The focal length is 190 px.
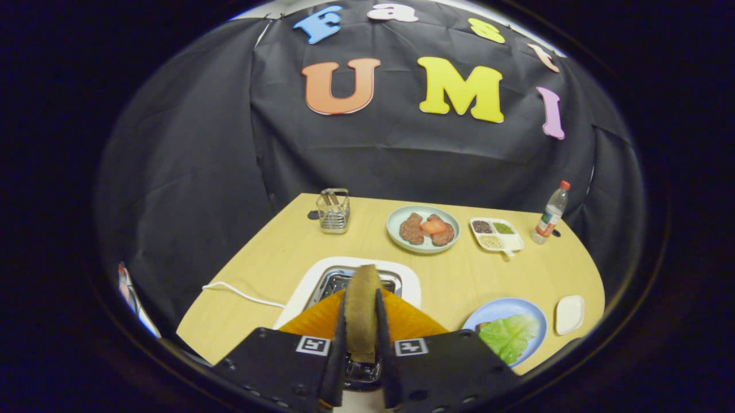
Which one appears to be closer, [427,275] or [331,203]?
[427,275]

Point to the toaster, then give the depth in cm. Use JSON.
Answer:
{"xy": [312, 282], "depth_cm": 16.4}

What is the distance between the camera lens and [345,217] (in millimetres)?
479

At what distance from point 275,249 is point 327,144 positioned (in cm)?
49.2

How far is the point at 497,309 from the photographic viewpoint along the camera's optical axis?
9.42 inches

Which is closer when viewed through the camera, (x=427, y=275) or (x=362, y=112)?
(x=427, y=275)

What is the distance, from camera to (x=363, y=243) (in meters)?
0.46

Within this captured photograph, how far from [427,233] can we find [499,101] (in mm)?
693

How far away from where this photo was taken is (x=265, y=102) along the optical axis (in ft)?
1.75

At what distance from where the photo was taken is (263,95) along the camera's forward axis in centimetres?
51.3

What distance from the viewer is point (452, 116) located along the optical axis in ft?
1.87

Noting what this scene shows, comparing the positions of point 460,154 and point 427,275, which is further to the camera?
point 460,154

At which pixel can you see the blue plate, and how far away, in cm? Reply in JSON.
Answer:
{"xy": [499, 312], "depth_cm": 23.2}

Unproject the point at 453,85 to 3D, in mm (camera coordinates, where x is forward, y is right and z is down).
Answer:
(497, 311, -555)

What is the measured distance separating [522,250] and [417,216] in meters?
0.37

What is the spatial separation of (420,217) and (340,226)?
24.1 cm

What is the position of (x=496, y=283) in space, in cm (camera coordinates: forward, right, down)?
(31.6, 27.9, 18.8)

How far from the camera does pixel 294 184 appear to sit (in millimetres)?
769

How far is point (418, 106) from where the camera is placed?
1.877ft

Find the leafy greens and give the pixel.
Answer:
(511, 335)
